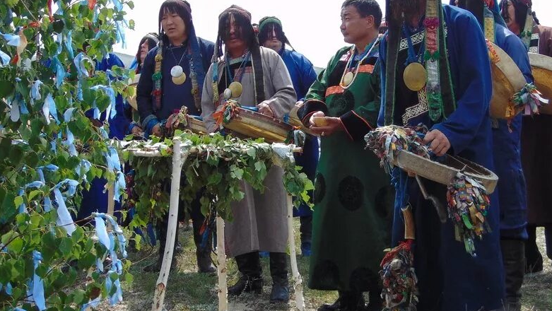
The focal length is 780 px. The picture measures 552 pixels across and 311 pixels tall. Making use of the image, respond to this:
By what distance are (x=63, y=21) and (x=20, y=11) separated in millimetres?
160

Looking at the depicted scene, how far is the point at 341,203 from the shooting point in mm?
5297

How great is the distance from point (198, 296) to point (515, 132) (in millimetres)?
2675

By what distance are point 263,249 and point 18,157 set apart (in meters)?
3.76

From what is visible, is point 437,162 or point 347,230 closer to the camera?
point 437,162

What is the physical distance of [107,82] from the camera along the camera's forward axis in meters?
2.93

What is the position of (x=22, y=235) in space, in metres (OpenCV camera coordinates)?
(-0.79, 0.25, 2.54)

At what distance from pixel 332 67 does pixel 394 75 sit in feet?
3.90

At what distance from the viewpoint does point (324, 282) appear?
17.5ft

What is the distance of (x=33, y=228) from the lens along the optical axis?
2491 mm

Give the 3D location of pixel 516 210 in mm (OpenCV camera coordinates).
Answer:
(1687, 391, 5417)

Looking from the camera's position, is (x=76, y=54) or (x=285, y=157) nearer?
(x=76, y=54)

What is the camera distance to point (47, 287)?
2615 mm

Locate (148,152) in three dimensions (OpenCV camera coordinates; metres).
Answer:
(-0.57, -0.01, 3.57)

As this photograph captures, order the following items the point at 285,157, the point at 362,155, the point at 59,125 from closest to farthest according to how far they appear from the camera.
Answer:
the point at 59,125 < the point at 285,157 < the point at 362,155

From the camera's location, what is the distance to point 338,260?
17.3 ft

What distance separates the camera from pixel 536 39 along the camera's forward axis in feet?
22.5

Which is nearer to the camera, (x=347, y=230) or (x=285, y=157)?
(x=285, y=157)

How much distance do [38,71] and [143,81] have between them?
4.47 m

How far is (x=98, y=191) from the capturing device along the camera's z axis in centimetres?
723

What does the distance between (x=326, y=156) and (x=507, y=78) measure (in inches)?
52.4

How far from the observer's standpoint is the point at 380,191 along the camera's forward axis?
208 inches

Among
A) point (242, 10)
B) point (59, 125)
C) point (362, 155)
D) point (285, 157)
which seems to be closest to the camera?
point (59, 125)
